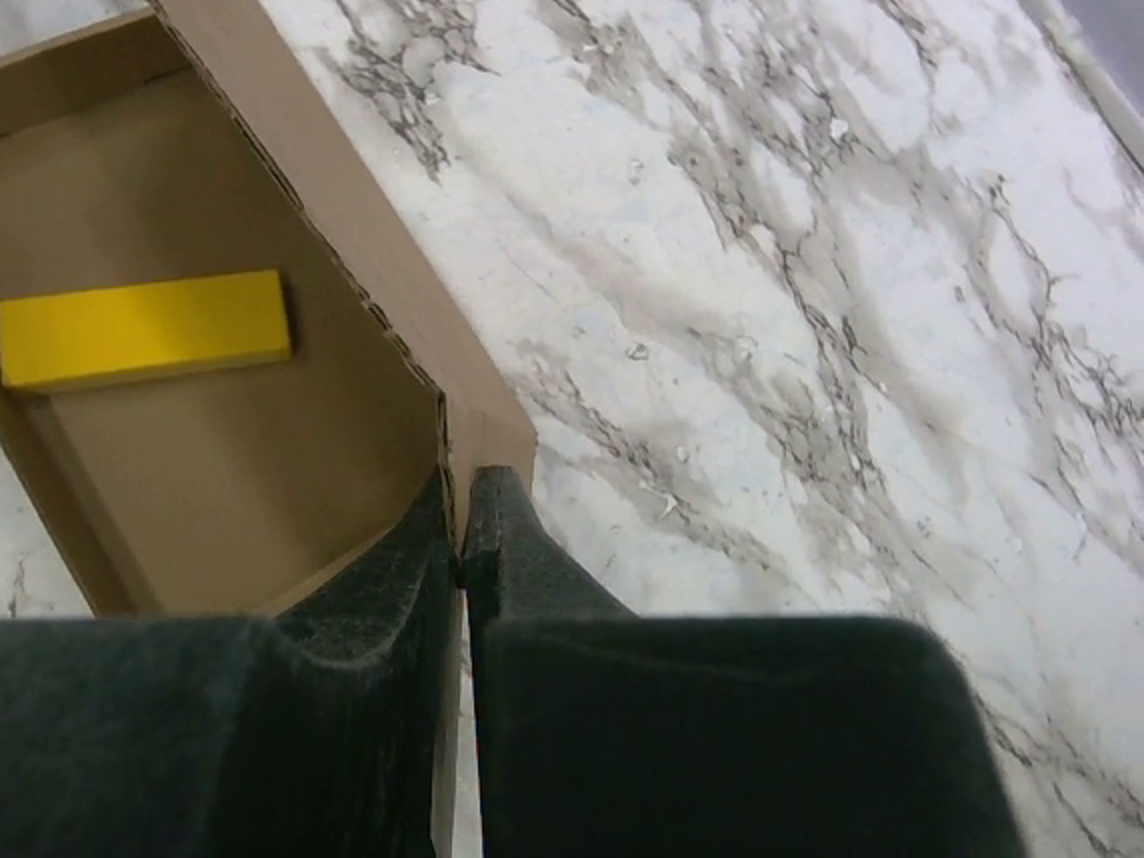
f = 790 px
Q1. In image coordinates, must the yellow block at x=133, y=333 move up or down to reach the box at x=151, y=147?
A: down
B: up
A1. B

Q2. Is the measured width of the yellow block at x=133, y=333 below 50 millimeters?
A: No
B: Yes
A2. B

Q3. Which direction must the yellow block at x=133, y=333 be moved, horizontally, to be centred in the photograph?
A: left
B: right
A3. B

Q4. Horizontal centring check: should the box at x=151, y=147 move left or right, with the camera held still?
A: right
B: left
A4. A

